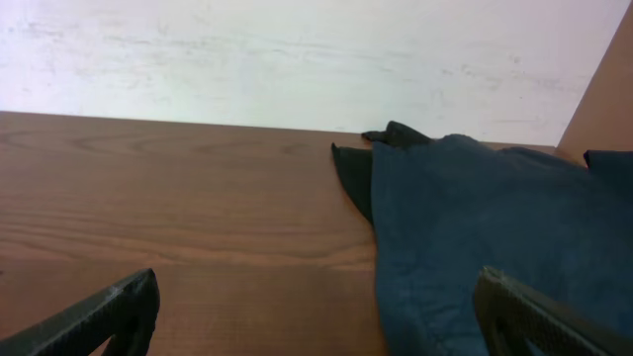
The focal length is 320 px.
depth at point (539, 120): 62.7 cm
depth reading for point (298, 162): 50.9 cm
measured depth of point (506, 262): 29.9 cm
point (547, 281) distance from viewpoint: 27.9 cm
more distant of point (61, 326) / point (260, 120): point (260, 120)
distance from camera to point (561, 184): 37.6 cm
